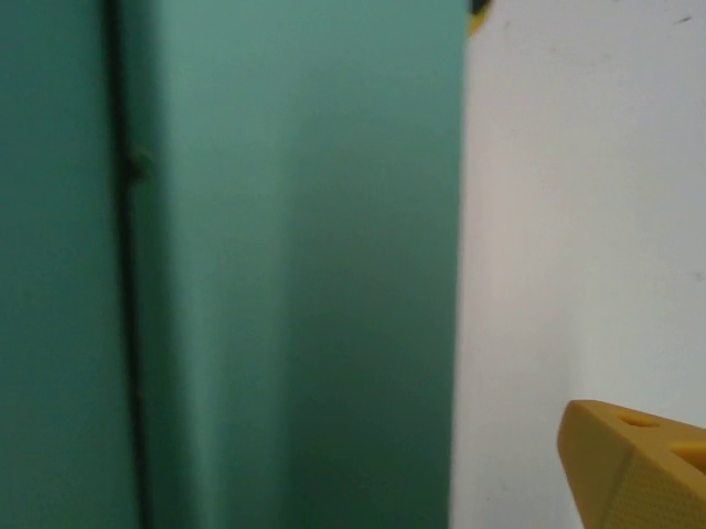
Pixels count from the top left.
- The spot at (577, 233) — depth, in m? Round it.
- 0.21 meters
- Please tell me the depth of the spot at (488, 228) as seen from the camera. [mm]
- 250 millimeters
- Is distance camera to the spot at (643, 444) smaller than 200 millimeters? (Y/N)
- Y
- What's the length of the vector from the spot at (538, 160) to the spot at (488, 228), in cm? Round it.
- 5 centimeters
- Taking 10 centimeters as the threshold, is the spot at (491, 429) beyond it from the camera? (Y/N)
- Y
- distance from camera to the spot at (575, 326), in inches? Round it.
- 8 inches
